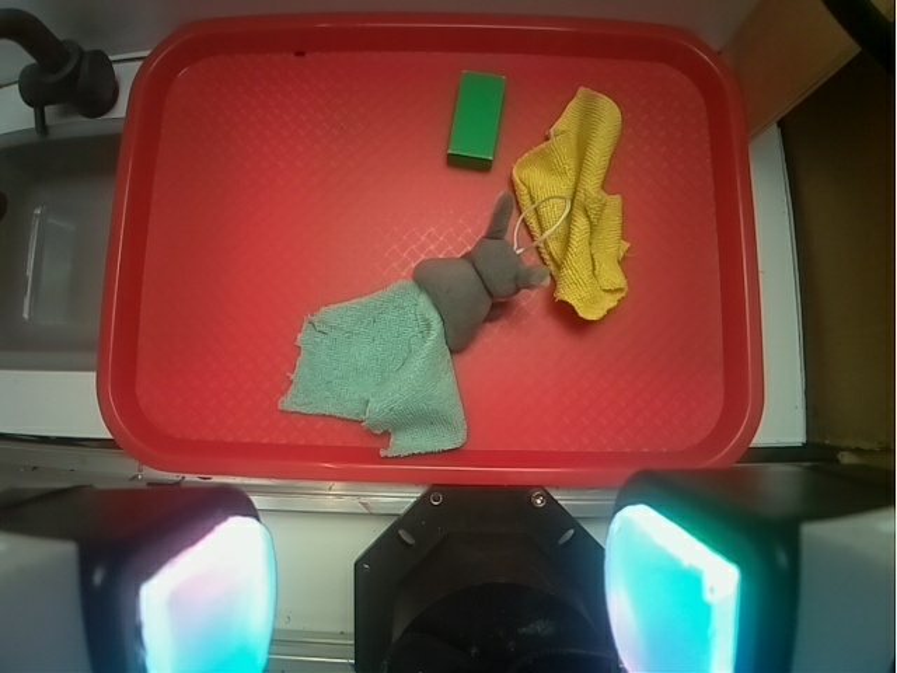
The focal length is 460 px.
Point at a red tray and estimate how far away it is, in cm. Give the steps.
Position in the image: (254, 168)
Opposite edges: (109, 242), (754, 257)
Span in pixels = √((754 - 109)² + (257 - 242)²) = 645 px
Actual span ≈ 41.2 cm
Distance from the camera = focal length · actual span / span in pixels = 460 · 41.2 / 645 = 29.4 cm
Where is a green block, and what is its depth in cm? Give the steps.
Position in the image: (475, 118)
Opposite edges: (468, 167), (485, 73)
Span in pixels = √((485 - 468)² + (167 - 73)²) = 96 px
Actual span ≈ 6.3 cm
Distance from the camera = focal length · actual span / span in pixels = 460 · 6.3 / 96 = 30.2 cm
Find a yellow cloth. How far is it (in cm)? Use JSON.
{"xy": [576, 196], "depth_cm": 26.9}
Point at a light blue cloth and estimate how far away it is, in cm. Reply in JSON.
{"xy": [386, 365], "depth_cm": 28.4}
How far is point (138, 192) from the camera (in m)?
0.30
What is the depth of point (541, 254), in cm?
29.0
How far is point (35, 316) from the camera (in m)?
0.30
